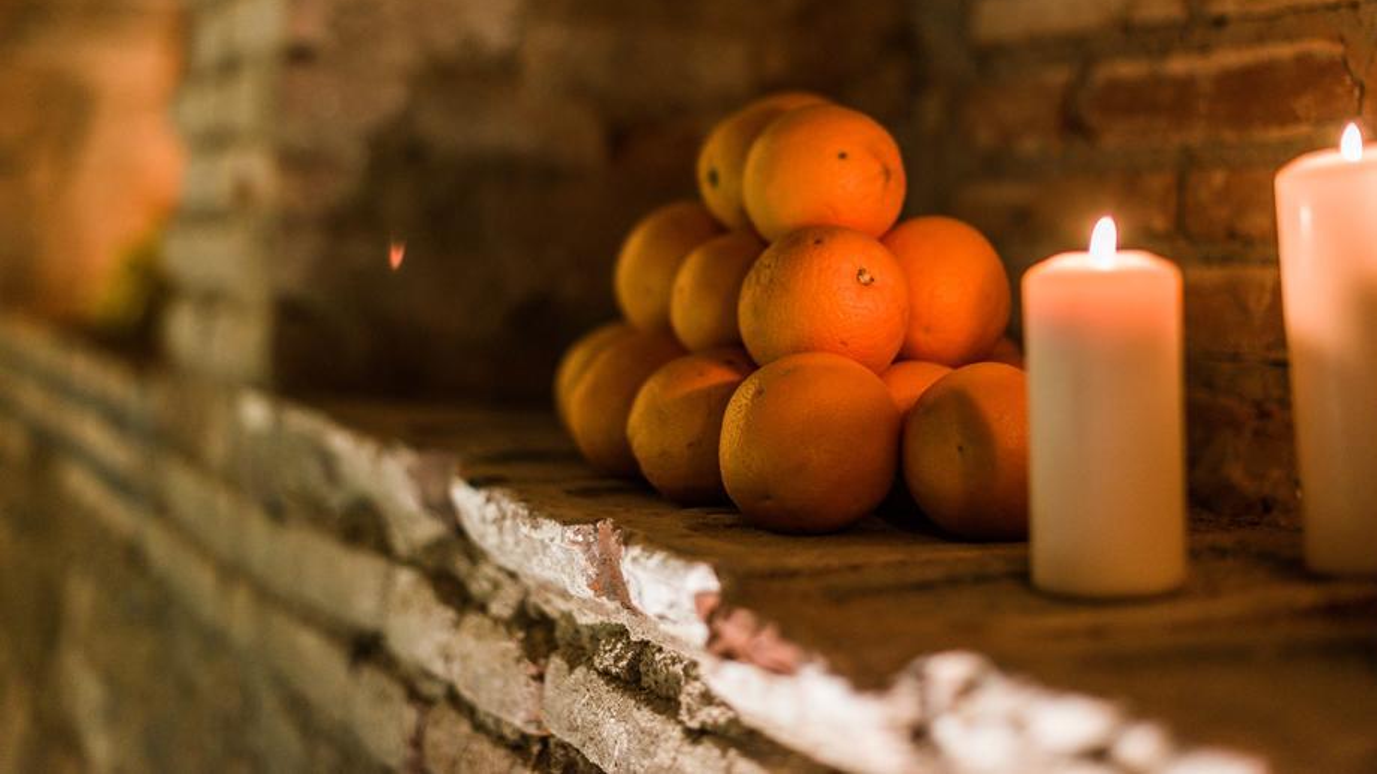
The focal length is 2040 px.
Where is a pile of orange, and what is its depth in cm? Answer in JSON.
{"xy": [807, 340], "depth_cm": 95.3}
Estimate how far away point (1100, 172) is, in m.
1.146
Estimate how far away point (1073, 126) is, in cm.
116.8
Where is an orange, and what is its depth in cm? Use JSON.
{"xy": [810, 443], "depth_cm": 90.9}
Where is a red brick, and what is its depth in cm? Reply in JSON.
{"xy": [1219, 92], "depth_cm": 107.3}
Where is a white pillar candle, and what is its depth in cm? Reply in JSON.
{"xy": [1341, 339], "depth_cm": 84.6}
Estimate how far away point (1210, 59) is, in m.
1.080
